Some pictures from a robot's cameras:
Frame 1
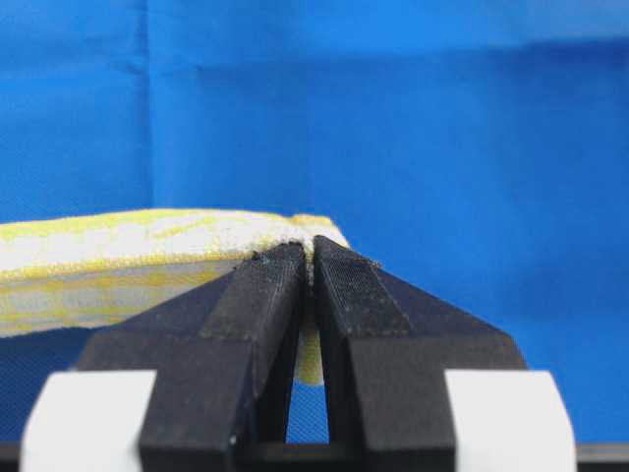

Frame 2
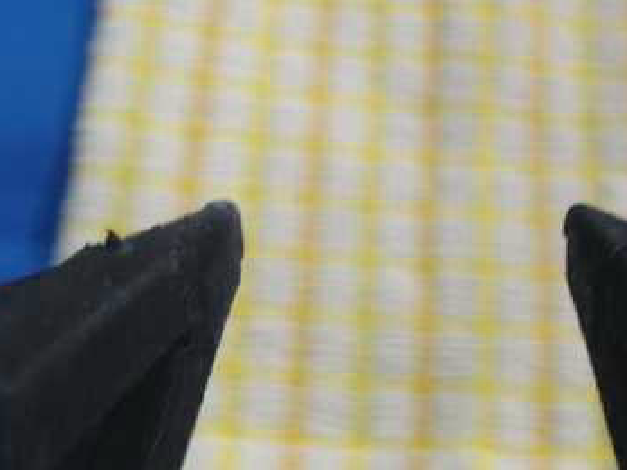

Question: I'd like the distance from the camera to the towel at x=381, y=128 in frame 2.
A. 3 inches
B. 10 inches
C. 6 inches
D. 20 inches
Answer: B

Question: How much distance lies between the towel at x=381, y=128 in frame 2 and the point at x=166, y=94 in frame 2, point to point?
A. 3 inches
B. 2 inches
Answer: B

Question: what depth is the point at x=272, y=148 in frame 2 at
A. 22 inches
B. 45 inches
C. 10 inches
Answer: C

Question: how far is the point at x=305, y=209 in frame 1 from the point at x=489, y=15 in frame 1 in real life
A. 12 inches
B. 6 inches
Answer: B

